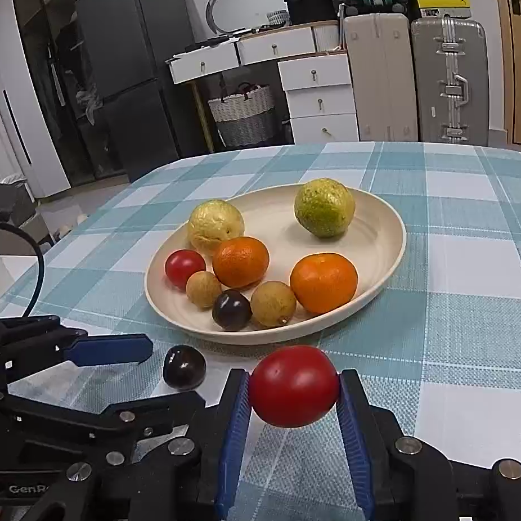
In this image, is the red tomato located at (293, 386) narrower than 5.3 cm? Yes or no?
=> Yes.
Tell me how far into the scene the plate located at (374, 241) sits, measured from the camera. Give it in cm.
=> About 26.7 cm from the camera.
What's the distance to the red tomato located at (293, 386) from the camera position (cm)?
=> Its depth is about 10.8 cm.
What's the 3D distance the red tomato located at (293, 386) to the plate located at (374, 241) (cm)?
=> Roughly 18.7 cm.
